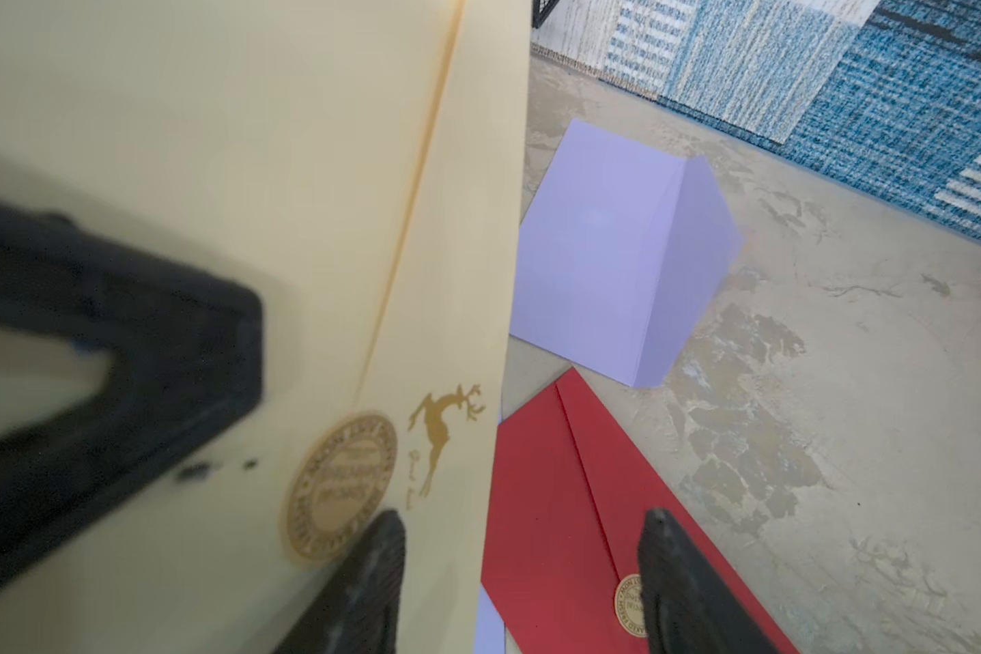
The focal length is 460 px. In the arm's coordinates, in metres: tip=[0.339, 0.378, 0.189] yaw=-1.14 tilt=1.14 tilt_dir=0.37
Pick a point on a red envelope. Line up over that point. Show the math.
Red envelope: pixel (578, 486)
Spot straight below the gripper: (483, 623)
Error right in the image ~ 0.051 m
Error up in the image ~ 0.060 m
Image right, in the arm's axes = (cos(yaw), sin(yaw)) = (cos(-1.14), sin(-1.14)) = (0.418, -0.909)
Image up, in the arm's axes = (-sin(yaw), cos(yaw)) = (0.909, 0.418)
Move = error right * image right + error up * image up = 0.051 * (0.418, -0.909) + 0.060 * (0.909, 0.418) = (0.076, -0.021) m
Goal = tip + move = (0.339, 0.378) + (0.076, -0.021) = (0.415, 0.357) m
Distance to move = sqrt(0.076**2 + (-0.021)**2) = 0.079 m
Lined up before moving (within 0.02 m)? 0.079 >= 0.02, so no
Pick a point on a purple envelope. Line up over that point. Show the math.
Purple envelope: pixel (628, 247)
Spot straight below the gripper: (483, 623)
Error right in the image ~ 0.100 m
Error up in the image ~ 0.227 m
Image right, in the arm's axes = (cos(yaw), sin(yaw)) = (cos(-1.14), sin(-1.14)) = (0.418, -0.909)
Image up, in the arm's axes = (-sin(yaw), cos(yaw)) = (0.909, 0.418)
Move = error right * image right + error up * image up = 0.100 * (0.418, -0.909) + 0.227 * (0.909, 0.418) = (0.248, 0.004) m
Goal = tip + move = (0.339, 0.378) + (0.248, 0.004) = (0.587, 0.382) m
Distance to move = sqrt(0.248**2 + 0.004**2) = 0.248 m
Lined up before moving (within 0.02 m)? 0.248 >= 0.02, so no
